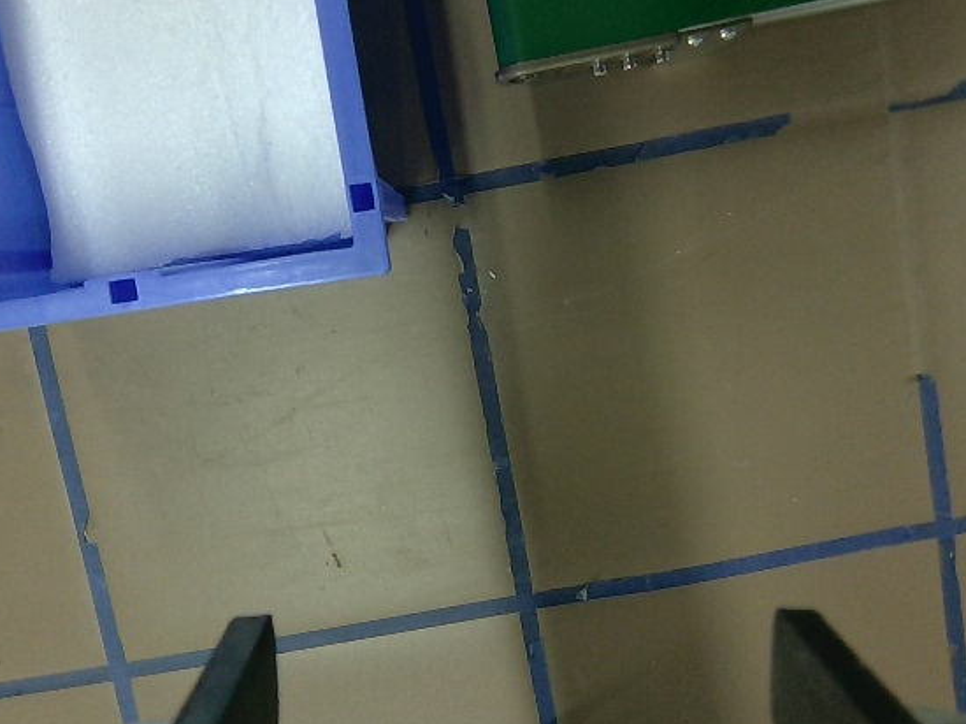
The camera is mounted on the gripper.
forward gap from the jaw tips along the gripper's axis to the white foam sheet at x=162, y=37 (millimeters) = 260
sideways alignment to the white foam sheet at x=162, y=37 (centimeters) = left by 15.8
